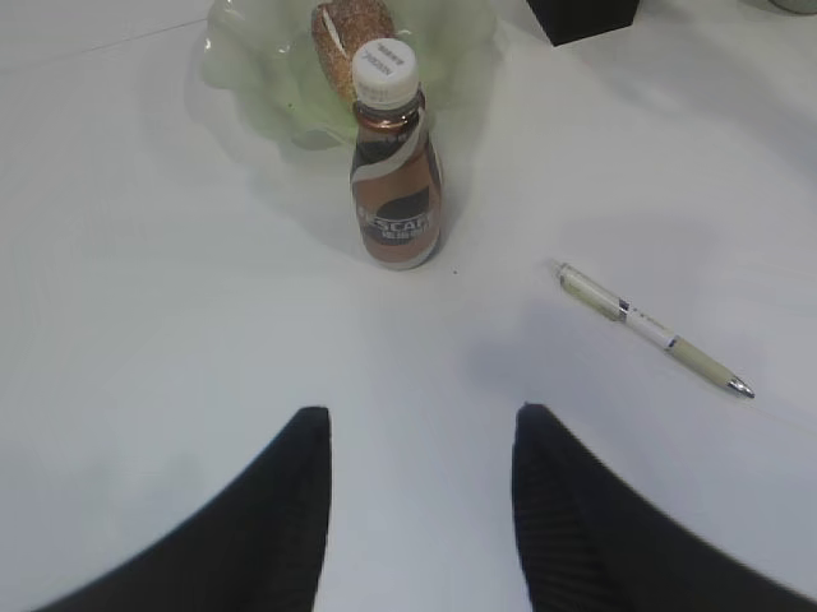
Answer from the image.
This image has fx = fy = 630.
Counting only the direction the gripper points, the bread is ahead of the jaw tips by 0.390 meters.
In my own camera frame, to point at the bread I have to go up.
Depth-wise, along the approach, the coffee bottle lies in front of the fingers by 0.236 meters.
Measured against the claw, the bread lies left.
The beige pen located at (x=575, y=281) has a depth from the camera of 0.410 meters.
